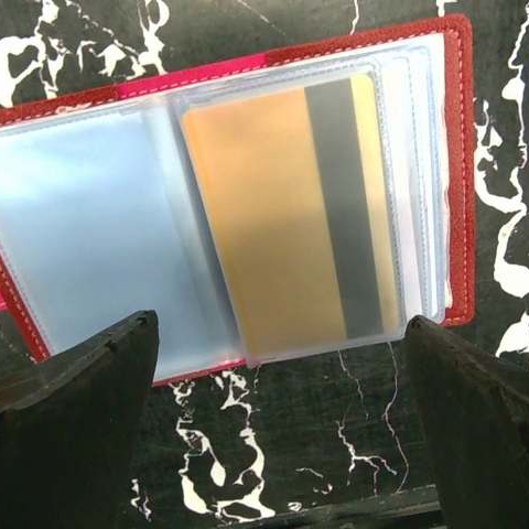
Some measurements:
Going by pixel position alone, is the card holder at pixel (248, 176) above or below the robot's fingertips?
Above
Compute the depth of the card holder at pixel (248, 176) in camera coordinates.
140 mm
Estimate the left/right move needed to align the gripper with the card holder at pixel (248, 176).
Left by 9 mm
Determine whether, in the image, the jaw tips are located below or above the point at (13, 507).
Above
